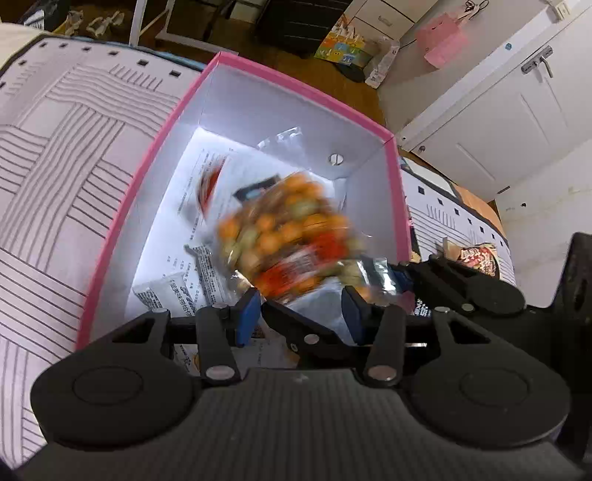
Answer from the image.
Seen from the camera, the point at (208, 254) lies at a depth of 237 millimeters.
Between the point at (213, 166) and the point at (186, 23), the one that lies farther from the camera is the point at (186, 23).
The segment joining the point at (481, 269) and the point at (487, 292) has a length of 316 millimeters.
